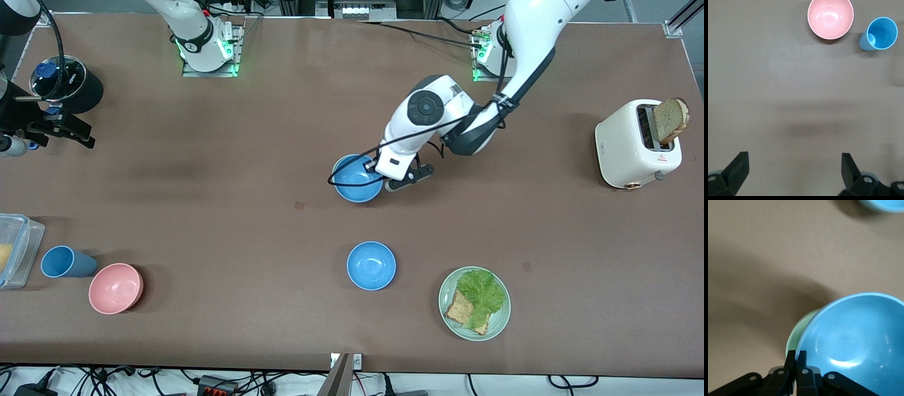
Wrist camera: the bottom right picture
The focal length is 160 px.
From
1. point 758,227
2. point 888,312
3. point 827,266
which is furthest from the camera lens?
point 827,266

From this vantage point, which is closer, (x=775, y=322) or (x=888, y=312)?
(x=888, y=312)

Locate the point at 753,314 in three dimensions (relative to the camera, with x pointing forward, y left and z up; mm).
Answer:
(265, 88, -28)

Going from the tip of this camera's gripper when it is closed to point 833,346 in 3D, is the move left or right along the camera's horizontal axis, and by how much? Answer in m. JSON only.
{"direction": "right", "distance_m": 0.040}

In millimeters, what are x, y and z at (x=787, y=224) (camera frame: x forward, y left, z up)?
(237, 28, 110)

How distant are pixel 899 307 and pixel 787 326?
18.0 centimetres

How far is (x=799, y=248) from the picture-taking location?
248 millimetres

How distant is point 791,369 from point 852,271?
0.642 ft

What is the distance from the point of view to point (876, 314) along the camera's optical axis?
17.4 cm

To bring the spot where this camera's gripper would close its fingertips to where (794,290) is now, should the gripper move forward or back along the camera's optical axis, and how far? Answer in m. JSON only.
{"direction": "forward", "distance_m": 0.100}

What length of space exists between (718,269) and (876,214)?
260 millimetres

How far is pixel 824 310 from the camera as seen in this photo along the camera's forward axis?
0.145 meters

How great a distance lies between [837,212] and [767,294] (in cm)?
16.8

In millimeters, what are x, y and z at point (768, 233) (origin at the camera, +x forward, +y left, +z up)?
(237, 56, 97)

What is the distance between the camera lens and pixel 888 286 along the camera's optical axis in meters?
0.283

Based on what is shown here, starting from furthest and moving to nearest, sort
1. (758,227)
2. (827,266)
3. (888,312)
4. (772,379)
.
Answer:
(827,266) → (758,227) → (888,312) → (772,379)

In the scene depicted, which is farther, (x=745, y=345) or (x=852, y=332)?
(x=745, y=345)

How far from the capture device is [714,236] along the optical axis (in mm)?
229

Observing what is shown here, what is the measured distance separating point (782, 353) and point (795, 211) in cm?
23.9

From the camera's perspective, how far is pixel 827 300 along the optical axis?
0.275 meters

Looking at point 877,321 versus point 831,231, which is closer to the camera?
point 877,321

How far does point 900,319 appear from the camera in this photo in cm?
16.3

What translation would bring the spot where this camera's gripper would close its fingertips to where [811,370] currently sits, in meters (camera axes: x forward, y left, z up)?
(-0.045, -0.013, 0.009)

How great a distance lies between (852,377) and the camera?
177mm

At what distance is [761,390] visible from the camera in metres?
0.090

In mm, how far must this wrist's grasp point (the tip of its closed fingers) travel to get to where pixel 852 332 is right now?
70

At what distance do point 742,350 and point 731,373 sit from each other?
0.169 feet
